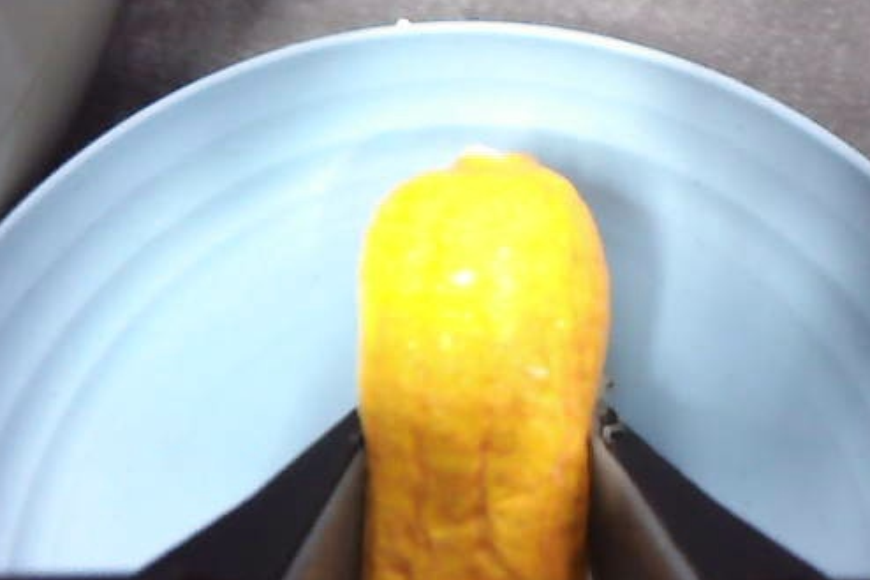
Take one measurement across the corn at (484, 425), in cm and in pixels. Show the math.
Physical span ≈ 3.3 cm
Endpoints: (361, 425), (592, 425)
Apparent span = 592 − 361 = 231 px
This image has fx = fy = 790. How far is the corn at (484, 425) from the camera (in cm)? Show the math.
Depth = focal length × physical span ÷ apparent span = 790 × 3.3 ÷ 231 = 11.3 cm
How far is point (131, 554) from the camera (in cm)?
14.4
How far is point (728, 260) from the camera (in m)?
0.141
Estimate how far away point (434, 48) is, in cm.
14.2
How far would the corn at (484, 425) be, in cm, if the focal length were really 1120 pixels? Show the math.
Depth = focal length × physical span ÷ apparent span = 1120 × 3.3 ÷ 231 = 16.0 cm
